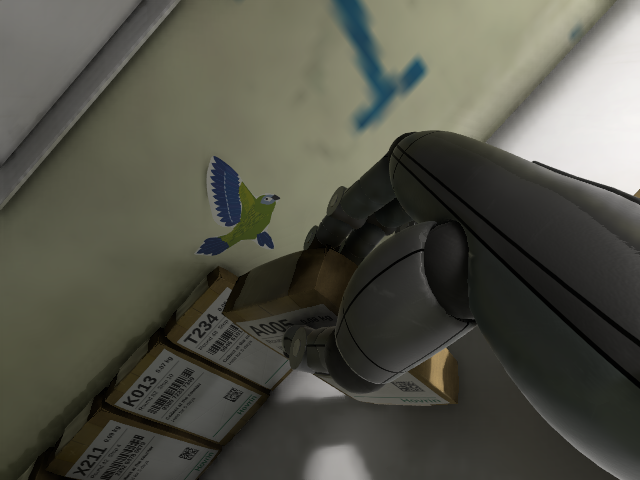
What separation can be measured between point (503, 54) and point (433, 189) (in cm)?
38.4

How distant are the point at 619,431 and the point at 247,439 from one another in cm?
41.3

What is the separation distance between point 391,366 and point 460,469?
7.47 inches

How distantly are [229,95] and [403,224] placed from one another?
209mm

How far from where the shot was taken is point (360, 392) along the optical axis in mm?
120

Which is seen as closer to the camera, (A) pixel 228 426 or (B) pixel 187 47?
(B) pixel 187 47

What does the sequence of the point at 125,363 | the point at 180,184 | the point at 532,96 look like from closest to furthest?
the point at 180,184 < the point at 125,363 < the point at 532,96

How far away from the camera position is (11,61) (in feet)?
0.517

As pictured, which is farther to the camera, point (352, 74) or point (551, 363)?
point (352, 74)

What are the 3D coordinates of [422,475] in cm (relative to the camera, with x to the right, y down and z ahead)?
(7.4, 17.1, 24.6)

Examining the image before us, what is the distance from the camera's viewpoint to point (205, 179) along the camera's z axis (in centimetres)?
32.3

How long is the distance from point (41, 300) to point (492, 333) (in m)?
0.381

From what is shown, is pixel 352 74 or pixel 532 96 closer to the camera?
pixel 352 74

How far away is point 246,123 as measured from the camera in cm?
31.7

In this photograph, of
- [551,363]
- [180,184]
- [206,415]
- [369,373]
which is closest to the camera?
[551,363]

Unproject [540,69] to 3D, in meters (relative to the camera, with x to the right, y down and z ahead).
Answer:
(0.264, -0.204, 0.406)

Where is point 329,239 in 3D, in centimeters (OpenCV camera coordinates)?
(0.5, 0.0, 19.5)

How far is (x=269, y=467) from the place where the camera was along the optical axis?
0.345 m

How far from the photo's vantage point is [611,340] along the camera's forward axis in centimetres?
5.1

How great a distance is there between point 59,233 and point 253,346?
8.35 inches

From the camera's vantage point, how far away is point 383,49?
335 mm

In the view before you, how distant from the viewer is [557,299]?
59 mm

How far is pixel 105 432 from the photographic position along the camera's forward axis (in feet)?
1.120
